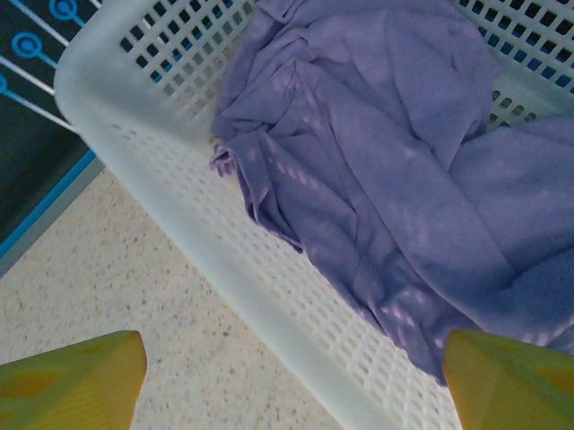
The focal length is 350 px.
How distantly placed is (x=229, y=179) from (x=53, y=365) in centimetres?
20.4

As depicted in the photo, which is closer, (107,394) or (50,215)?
(107,394)

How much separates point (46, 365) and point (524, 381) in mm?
94

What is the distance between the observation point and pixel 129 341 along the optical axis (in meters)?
0.09

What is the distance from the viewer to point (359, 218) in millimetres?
238

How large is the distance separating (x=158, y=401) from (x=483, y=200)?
26.6 centimetres

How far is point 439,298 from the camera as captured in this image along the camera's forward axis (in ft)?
0.69

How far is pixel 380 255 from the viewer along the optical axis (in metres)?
0.23

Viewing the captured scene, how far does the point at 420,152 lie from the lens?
0.22 m

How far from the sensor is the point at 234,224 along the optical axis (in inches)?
8.04

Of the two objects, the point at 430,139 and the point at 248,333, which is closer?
the point at 430,139

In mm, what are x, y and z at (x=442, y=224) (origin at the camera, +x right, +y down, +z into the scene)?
(92, 3, 208)

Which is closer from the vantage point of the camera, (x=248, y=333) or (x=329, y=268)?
(x=329, y=268)

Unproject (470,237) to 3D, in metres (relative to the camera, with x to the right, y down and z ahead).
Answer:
(0.107, 0.011, 0.206)

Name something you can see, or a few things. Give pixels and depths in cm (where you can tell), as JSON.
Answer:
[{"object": "white mesh basket", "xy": [135, 99]}, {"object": "purple t-shirt", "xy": [404, 152], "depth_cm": 22.0}]

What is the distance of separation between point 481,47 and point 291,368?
21.7cm

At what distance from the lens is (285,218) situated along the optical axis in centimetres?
23.9

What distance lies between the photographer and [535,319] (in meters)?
0.18
